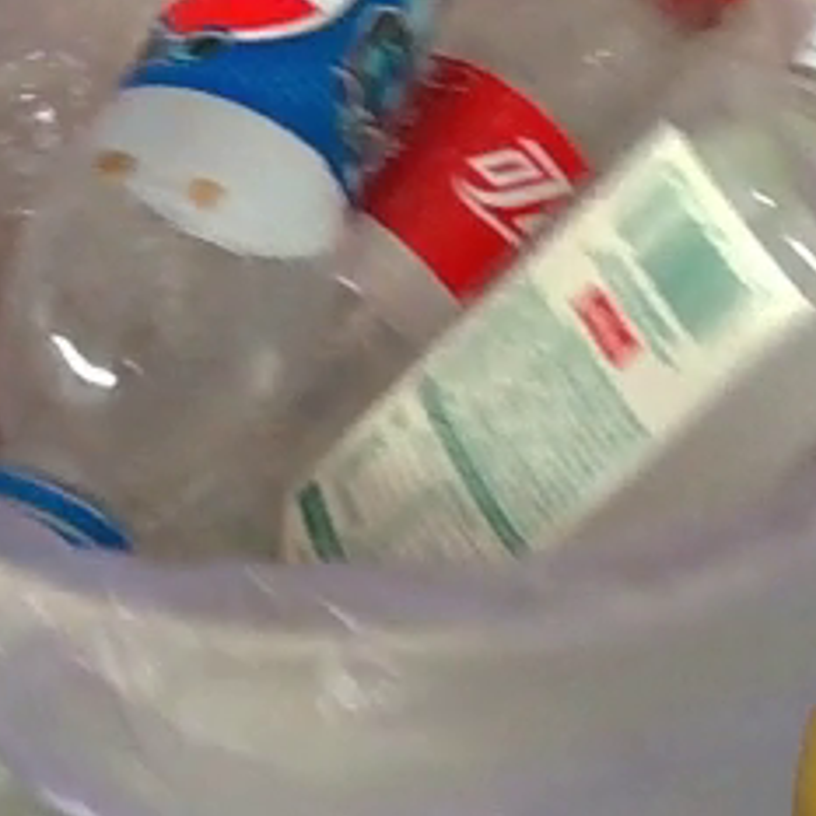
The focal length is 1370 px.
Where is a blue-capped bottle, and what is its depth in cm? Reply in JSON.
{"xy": [169, 299], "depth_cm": 24.7}
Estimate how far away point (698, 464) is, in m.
0.207
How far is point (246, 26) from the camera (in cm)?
26.5
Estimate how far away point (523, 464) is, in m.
0.222
